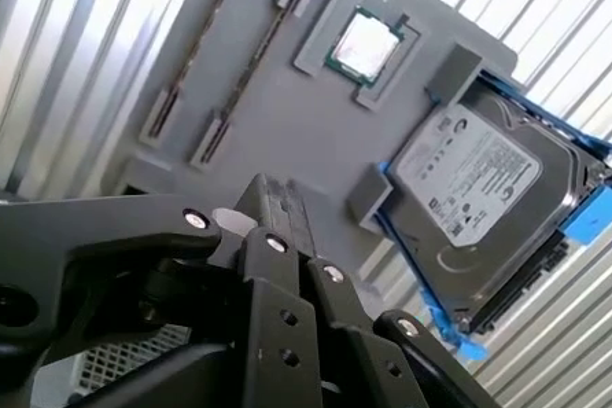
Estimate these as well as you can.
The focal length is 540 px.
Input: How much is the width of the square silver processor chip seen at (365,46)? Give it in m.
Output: 0.032 m.
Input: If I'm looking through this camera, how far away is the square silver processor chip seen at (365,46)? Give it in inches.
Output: 12.8 in.
